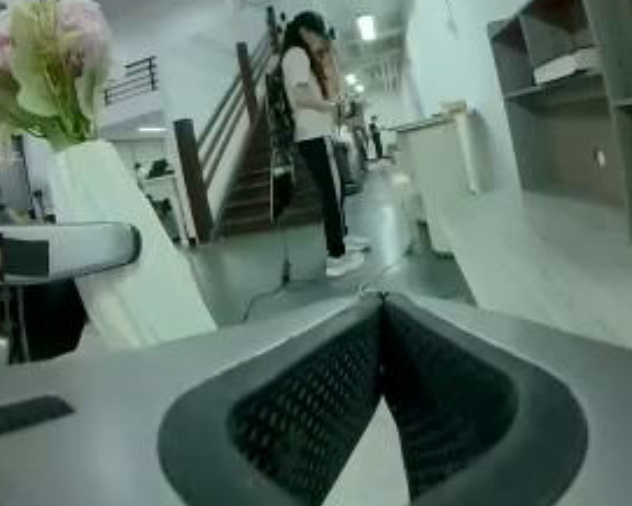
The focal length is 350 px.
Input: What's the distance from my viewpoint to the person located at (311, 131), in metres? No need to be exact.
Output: 1.9 meters
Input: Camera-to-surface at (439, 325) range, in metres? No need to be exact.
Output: 0.1 meters
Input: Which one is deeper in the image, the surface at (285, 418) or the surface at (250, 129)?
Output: The surface at (250, 129)
